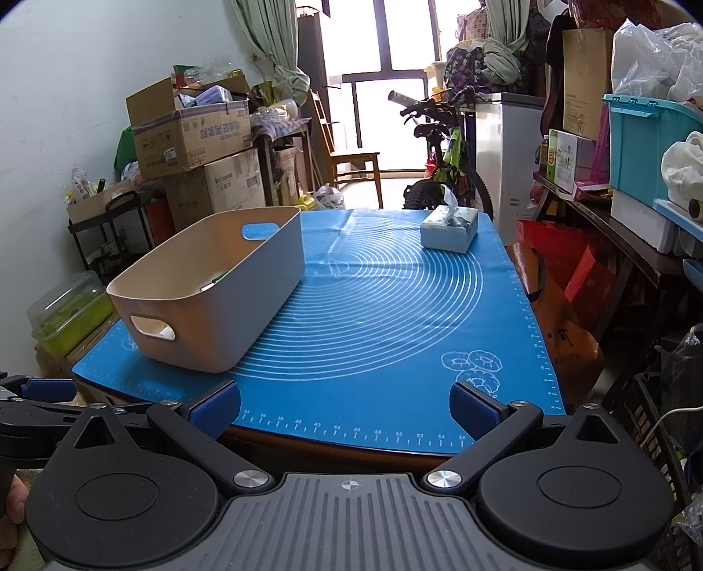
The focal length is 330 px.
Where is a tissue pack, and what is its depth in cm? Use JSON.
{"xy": [443, 230], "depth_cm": 58.3}
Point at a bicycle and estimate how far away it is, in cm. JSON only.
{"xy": [452, 169], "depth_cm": 117.6}
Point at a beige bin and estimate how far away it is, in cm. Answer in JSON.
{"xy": [184, 319], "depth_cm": 31.5}
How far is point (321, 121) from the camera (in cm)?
203.2
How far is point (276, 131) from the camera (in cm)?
142.8
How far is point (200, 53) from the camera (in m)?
1.52
